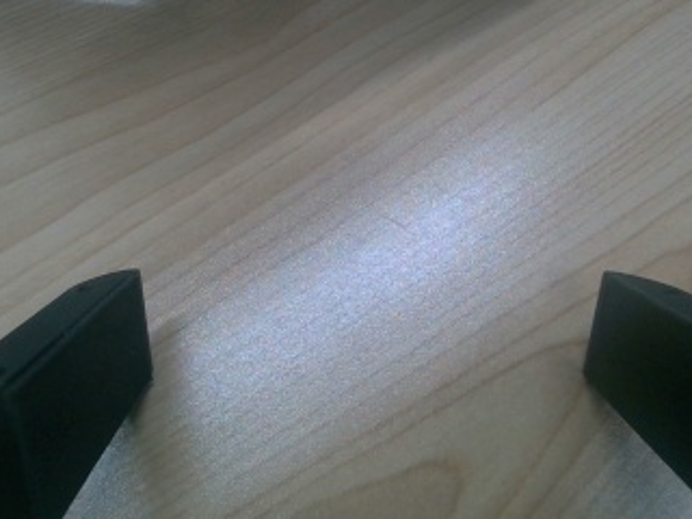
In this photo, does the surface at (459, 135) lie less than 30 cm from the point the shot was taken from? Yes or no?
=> yes
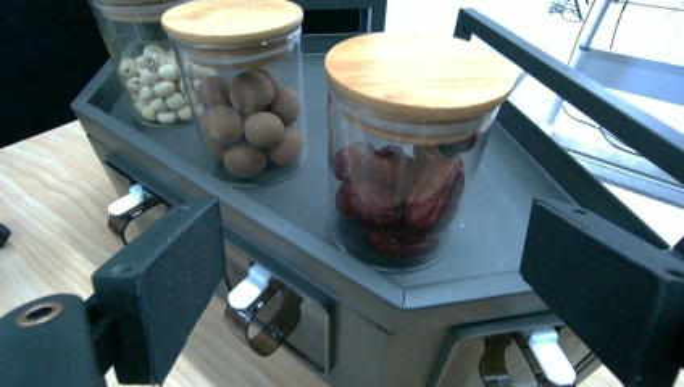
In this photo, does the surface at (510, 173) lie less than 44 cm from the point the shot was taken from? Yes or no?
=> yes
